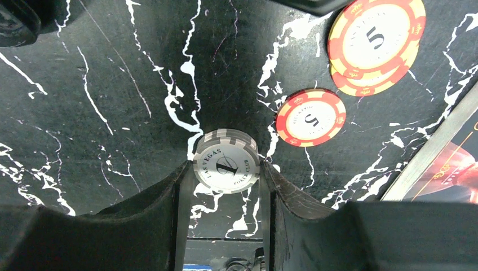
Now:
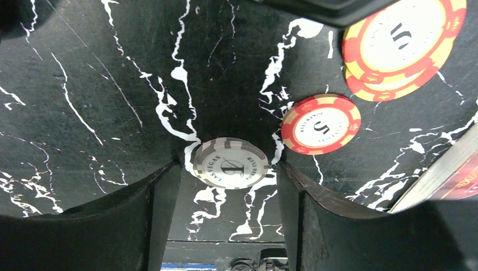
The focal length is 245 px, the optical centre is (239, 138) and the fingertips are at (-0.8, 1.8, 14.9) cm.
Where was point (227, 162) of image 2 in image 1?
[225, 159]
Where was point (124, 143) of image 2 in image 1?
[133, 133]
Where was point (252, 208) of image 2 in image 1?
[248, 201]
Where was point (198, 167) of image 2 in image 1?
[195, 157]
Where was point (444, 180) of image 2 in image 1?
[422, 172]
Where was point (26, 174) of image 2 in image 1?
[37, 163]
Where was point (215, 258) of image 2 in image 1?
[210, 258]
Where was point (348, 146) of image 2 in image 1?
[336, 139]
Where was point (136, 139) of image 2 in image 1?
[144, 129]
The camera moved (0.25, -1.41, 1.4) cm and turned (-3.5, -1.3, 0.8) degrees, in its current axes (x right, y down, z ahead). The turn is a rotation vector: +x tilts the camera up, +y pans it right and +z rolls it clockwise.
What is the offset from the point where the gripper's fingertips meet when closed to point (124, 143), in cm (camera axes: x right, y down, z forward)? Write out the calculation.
Match in image 1: (133, 133)
Lens distortion: small
Corrected for the turn = (133, 133) rotated by (3.5, 1.3, -0.8) degrees = (139, 120)
Shift in y = 120 − 143 = -23 px
Pixels from centre = 120 − 138 = -18 px
Depth = (focal length × move down − pixels from centre × move ahead) ÷ shift = (245 × (-1.41) − (-18) × 1.4) ÷ (-23) = (-345.45 − (-25.2)) ÷ (-23) = -320.25 ÷ (-23) = 13.9 cm
Right of the camera = (x − centre x) × depth ÷ focal length = (124 − 239) × 13.9 ÷ 245 = -6.5 cm
Down from the camera = (y − centre y) × depth ÷ focal length = (143 − 138) × 13.9 ÷ 245 = 0.3 cm
Offset = (right, down, depth) − fingertips = (-6.5, 0.3, 13.9) − (-0.8, 1.8, 14.9) = (-5.7, -1.5, -1.0) cm
Would the fingertips close on that exact spot? no
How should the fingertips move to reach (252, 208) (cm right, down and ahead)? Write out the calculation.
Match in image 1: (248, 201)
Lens distortion: small
Corrected for the turn = (248, 201) rotated by (3.5, 1.3, -0.8) degrees = (254, 185)
Shift in y = 185 − 208 = -23 px
Pixels from centre = 185 − 138 = 47 px
Depth = (focal length × move down − pixels from centre × move ahead) ÷ shift = (245 × (-1.41) − 47 × 1.4) ÷ (-23) = (-345.45 − 65.8) ÷ (-23) = -411.25 ÷ (-23) = 17.9 cm
Right of the camera = (x − centre x) × depth ÷ focal length = (252 − 239) × 17.9 ÷ 245 = 0.9 cm
Down from the camera = (y − centre y) × depth ÷ focal length = (208 − 138) × 17.9 ÷ 245 = 5.1 cm
Offset = (right, down, depth) − fingertips = (0.9, 5.1, 17.9) − (-0.8, 1.8, 14.9) = (1.7, 3.3, 3.0) cm
Would the fingertips close on that exact spot? no
